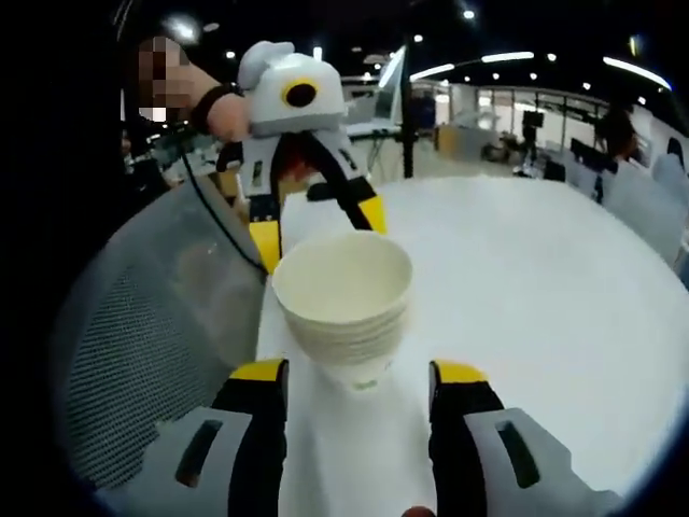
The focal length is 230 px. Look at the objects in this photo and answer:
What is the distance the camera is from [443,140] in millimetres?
4642

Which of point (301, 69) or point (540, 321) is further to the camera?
point (540, 321)

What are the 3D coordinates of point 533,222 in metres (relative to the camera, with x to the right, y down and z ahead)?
(0.402, -0.090, 0.398)

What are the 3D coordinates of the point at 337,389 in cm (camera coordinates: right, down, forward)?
(-1.6, 10.9, 17.4)

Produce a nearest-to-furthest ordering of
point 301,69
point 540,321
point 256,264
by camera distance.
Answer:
1. point 301,69
2. point 540,321
3. point 256,264

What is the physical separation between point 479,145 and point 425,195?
5.36 meters

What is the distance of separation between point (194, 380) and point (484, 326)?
11.62 inches

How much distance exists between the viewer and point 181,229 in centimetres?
20.5

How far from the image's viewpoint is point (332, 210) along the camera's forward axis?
18.89 inches

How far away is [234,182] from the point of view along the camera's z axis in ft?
5.73

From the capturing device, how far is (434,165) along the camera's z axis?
4147 mm

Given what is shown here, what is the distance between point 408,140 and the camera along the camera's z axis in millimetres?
683

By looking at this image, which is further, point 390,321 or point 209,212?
point 209,212

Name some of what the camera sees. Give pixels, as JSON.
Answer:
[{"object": "mesh chair", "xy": [151, 345]}]

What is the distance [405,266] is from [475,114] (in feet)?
20.34

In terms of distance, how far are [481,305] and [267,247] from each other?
0.23 meters

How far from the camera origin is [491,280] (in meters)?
0.27

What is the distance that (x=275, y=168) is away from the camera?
181 millimetres
